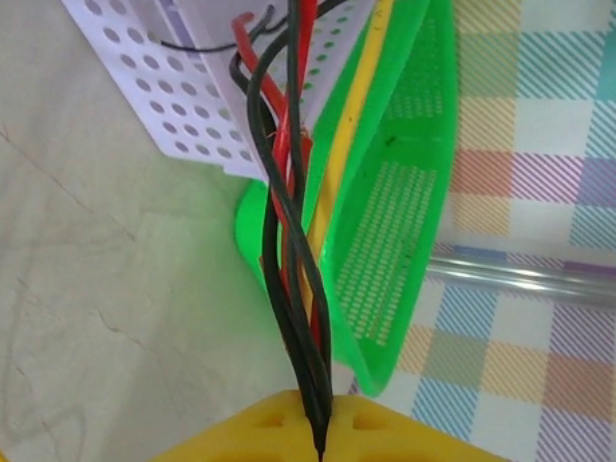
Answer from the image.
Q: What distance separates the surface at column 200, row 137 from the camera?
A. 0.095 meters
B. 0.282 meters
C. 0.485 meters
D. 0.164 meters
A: B.
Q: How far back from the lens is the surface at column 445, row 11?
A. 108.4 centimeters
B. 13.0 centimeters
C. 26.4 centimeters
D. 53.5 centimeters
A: D.
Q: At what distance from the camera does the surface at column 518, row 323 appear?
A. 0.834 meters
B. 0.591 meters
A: A.
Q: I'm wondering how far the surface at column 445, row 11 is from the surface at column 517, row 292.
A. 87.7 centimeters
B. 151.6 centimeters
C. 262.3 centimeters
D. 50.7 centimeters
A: D.
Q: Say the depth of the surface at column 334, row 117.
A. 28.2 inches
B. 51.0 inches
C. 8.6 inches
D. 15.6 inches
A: D.
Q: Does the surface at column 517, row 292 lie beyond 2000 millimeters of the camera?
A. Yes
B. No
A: B.
